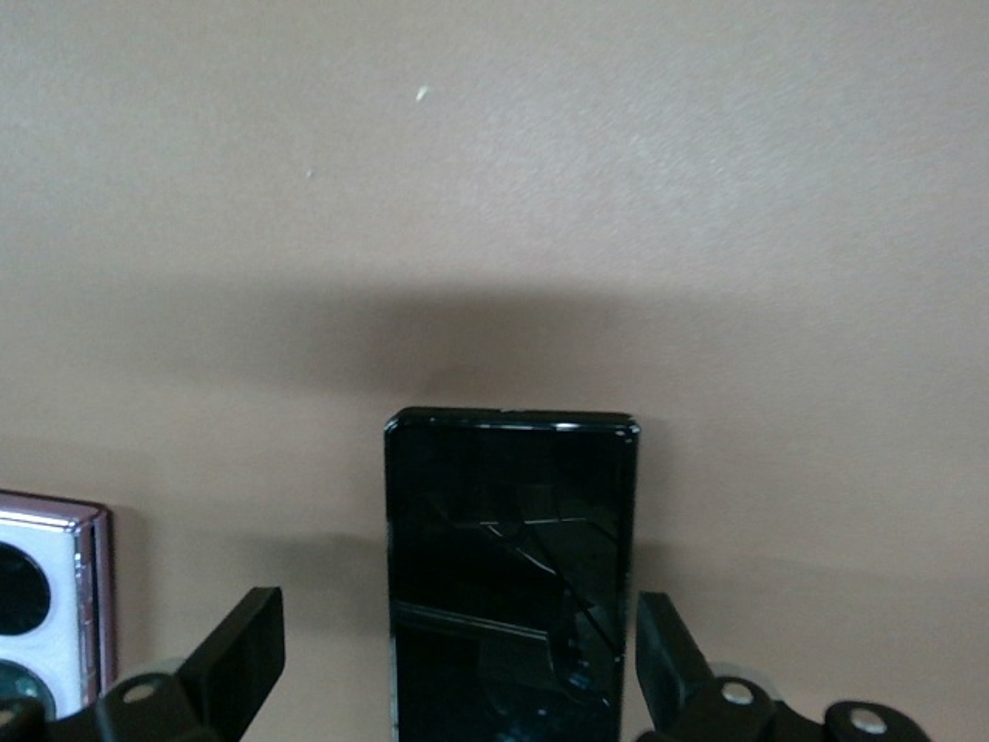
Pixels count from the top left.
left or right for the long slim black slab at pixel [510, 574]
right
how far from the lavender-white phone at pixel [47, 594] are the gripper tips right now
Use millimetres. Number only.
128
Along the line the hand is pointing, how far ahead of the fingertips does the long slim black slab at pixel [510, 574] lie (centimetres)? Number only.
0.6
